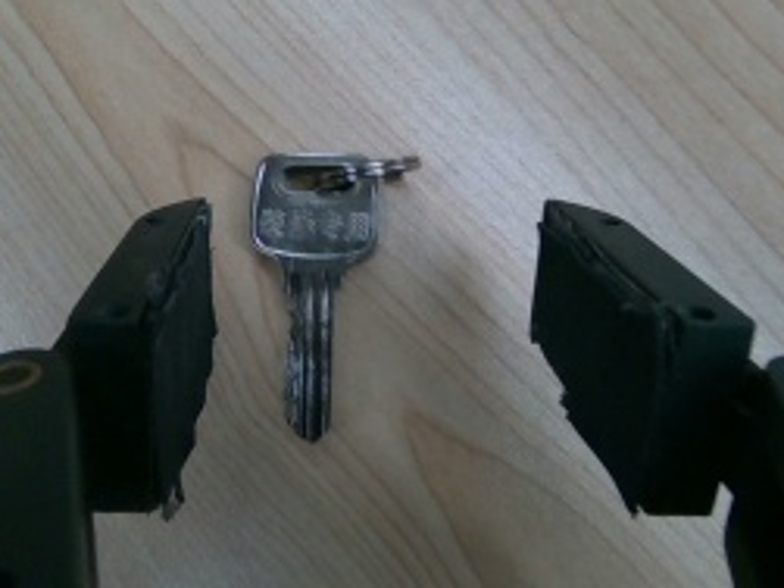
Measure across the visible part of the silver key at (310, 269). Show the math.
True size ≈ 5.3 cm
Edges: (297, 432), (320, 154)
Size in pixels = √((320 − 297)² + (432 − 154)²) = 279 px
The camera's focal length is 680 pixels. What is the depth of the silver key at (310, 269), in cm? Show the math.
Distance = focal length × true size / size in pixels = 680 × 5.3 / 279 = 12.9 cm
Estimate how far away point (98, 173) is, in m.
0.14
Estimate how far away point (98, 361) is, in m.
0.07
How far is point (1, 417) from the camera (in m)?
0.06
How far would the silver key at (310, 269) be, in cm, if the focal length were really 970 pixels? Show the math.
Distance = focal length × true size / size in pixels = 970 × 5.3 / 279 = 18.4 cm
